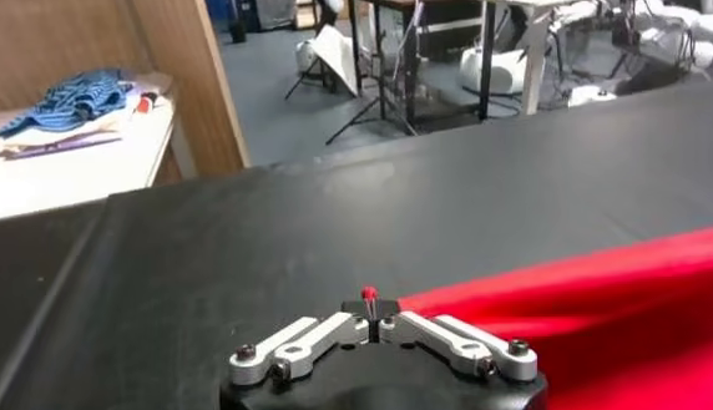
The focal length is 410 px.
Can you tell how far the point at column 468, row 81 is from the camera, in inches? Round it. around 118 inches
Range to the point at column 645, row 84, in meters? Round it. around 2.01 meters
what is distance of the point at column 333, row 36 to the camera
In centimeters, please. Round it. around 321 centimeters
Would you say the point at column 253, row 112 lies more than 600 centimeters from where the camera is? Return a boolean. false
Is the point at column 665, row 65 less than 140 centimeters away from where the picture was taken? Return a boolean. false
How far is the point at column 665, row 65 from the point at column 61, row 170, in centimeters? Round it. around 227 centimeters
